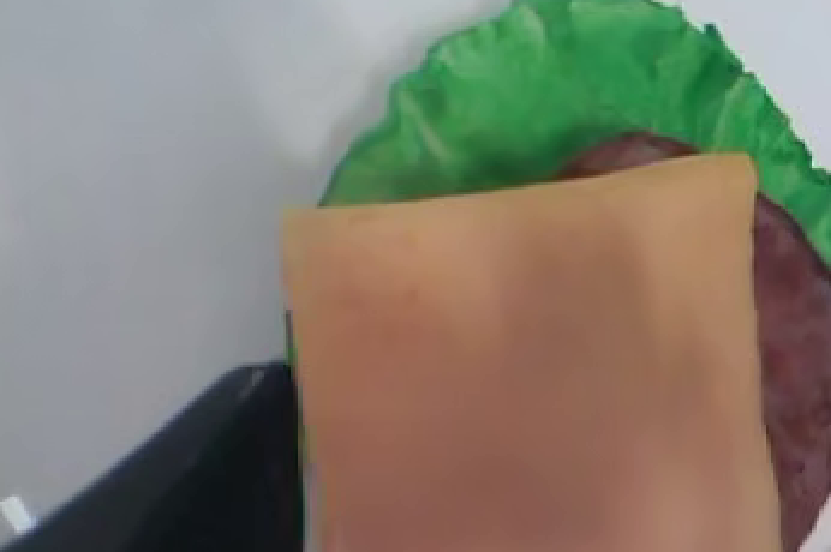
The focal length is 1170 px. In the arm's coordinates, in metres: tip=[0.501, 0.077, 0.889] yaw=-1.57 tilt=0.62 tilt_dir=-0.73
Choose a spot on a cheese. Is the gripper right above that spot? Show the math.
Cheese: at (536, 447)
Going straight down, the gripper lands at: (446, 371)
Error right in the picture ~ 0.014 m
Error up in the picture ~ -0.011 m
Picture right, in the arm's axes = (cos(yaw), sin(yaw)) = (cos(-1.57), sin(-1.57)) = (0.001, -1.000)
Picture up, in the arm's axes = (-sin(yaw), cos(yaw)) = (1.000, 0.001)
Move = error right * picture right + error up * picture up = 0.014 * (0.001, -1.000) + (-0.011) * (1.000, 0.001) = (-0.011, -0.014) m
Goal = tip + move = (0.501, 0.077) + (-0.011, -0.014) = (0.490, 0.063) m
Distance to move = sqrt((-0.011)**2 + (-0.014)**2) = 0.018 m
Lined up (within 0.02 m)? 0.018 < 0.02, so yes
